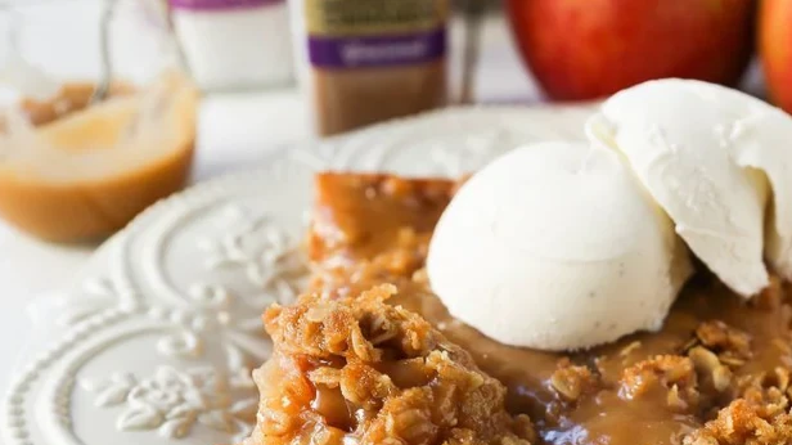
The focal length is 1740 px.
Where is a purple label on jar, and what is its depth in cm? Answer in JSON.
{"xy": [377, 49], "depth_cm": 52.1}
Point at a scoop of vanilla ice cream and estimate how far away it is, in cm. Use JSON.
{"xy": [557, 250], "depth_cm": 39.7}
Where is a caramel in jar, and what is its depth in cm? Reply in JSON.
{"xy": [73, 153], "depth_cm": 46.4}
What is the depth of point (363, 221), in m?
0.438
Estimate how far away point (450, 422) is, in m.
0.369
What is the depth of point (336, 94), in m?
0.528
